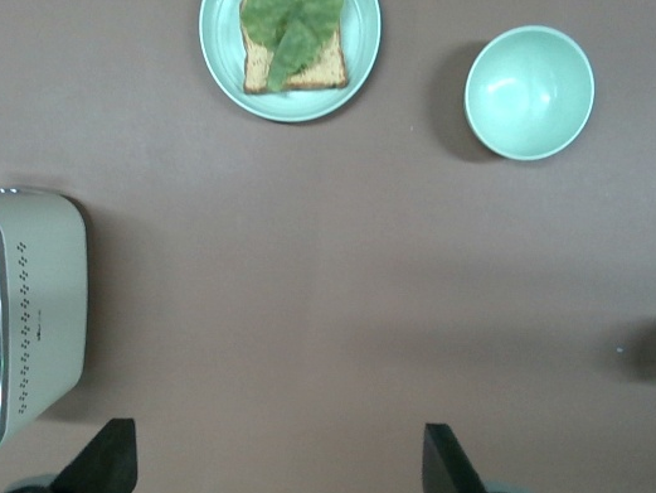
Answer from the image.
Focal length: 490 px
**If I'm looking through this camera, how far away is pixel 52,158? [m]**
0.571 m

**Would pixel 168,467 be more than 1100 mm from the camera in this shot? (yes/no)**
no

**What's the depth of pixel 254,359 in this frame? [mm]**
604 mm

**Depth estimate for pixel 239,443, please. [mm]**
615 mm

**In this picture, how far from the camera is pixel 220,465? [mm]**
618 mm

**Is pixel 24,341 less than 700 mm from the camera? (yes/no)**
yes

